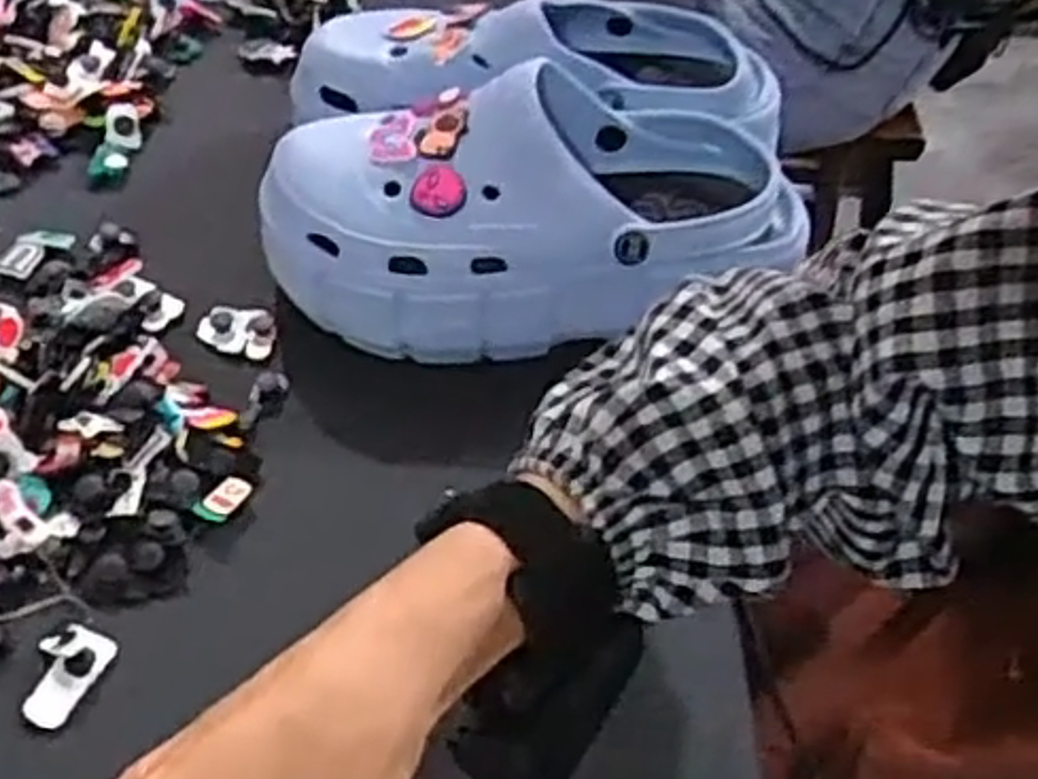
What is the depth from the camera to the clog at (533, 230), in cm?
60.7
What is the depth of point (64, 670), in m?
0.479
